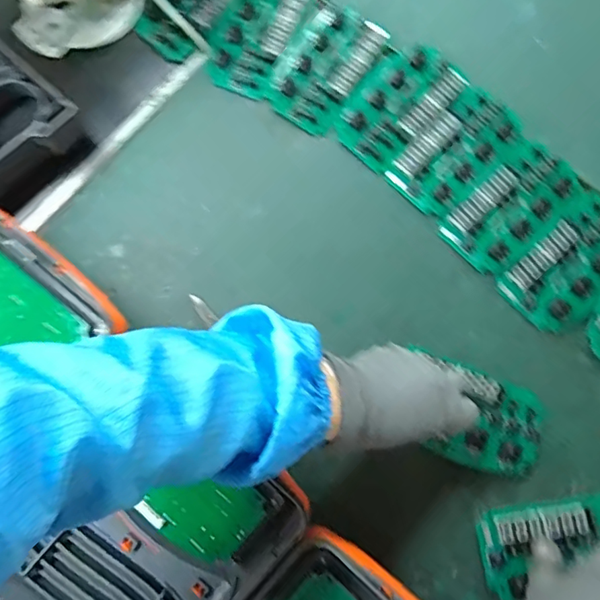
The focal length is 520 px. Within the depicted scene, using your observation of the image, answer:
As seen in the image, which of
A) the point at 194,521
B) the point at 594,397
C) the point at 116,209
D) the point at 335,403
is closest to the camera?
the point at 335,403

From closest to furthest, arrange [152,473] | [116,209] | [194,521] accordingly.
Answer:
[152,473] < [194,521] < [116,209]

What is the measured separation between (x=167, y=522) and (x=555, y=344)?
388 millimetres

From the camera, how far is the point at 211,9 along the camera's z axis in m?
0.58

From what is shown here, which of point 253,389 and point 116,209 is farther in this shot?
point 116,209

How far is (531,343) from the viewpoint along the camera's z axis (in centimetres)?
49.3

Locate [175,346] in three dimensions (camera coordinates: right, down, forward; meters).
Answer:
(-0.070, 0.026, 0.290)

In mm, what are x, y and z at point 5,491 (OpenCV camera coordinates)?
(-112, 72, 195)

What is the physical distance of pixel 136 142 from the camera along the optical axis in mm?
554

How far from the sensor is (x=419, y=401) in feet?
1.22

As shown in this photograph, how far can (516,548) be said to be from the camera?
453 mm

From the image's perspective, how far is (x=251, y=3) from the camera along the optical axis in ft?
1.87

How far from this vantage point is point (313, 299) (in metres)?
0.53

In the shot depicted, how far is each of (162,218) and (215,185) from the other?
6.5 cm

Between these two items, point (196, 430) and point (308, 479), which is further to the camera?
point (308, 479)

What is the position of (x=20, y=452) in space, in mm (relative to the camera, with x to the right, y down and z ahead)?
(-110, 60, 203)

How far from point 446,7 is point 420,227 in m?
0.27

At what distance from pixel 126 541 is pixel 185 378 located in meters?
0.27

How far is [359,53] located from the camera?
55.3cm

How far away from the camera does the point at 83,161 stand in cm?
55.4

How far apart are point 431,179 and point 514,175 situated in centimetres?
8.3

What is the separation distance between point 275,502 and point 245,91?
16.21 inches
